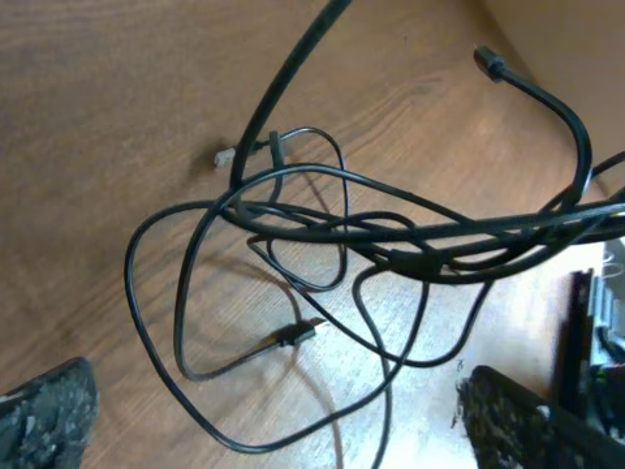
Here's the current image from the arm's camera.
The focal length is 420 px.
The spot at pixel (362, 87) has a depth from the camera of 16.2 inches.
Measured from the camera, the spot at pixel (576, 29) is 29.5 inches away.
Of the spot at pixel (542, 128) and the spot at pixel (343, 46), the one in front from the camera's view is the spot at pixel (343, 46).
The distance from the camera to the spot at pixel (343, 20) is 17.1 inches.
Measured from the camera, the farther of the spot at pixel (462, 52) and the spot at pixel (541, 26) is the spot at pixel (541, 26).
